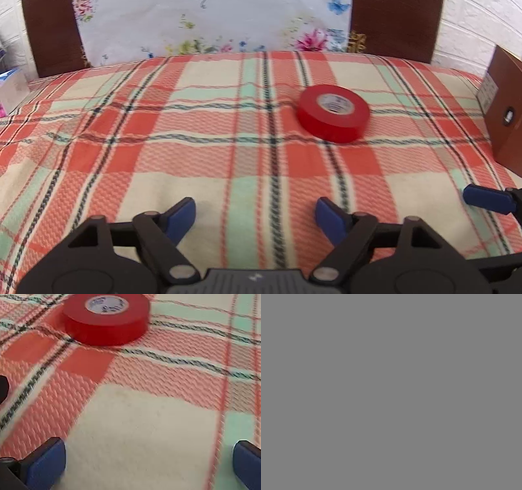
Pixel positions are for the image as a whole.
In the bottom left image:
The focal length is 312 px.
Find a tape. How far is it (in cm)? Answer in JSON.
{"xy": [106, 320], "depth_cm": 22.2}
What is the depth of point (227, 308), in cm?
28.2
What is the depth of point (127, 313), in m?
0.232
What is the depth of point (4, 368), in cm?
19.2
